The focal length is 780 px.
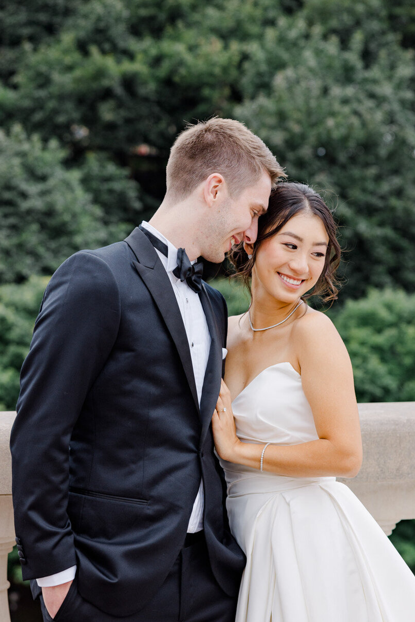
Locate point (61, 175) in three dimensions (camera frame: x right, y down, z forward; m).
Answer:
(-3.29, -3.06, 17.68)

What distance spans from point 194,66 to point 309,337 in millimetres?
21036

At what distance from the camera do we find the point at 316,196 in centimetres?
214

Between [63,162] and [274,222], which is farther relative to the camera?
[63,162]

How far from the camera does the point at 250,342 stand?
7.07 feet

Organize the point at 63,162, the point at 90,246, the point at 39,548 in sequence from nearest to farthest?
the point at 39,548, the point at 90,246, the point at 63,162

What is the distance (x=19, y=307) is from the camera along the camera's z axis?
12.4 meters

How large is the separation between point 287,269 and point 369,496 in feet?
2.31

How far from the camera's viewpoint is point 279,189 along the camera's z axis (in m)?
2.13

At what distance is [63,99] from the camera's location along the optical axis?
22021 millimetres

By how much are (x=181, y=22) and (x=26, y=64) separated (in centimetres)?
500

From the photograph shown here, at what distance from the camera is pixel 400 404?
2401 mm

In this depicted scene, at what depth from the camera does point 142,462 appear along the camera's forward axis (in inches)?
66.1

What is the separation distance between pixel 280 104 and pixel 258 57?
312 cm

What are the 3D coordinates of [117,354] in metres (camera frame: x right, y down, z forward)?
(-0.19, 0.09, 1.68)

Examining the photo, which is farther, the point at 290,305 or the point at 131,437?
the point at 290,305

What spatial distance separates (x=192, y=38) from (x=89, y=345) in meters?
23.3

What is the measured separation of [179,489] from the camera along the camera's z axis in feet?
5.62

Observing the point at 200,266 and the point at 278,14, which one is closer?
the point at 200,266

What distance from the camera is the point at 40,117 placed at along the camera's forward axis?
21.9 m

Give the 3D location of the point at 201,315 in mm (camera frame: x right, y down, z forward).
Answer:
(-14, 11, 1892)

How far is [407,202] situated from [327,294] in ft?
52.1

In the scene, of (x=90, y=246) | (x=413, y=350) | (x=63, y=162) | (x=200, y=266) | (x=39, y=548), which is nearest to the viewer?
(x=39, y=548)
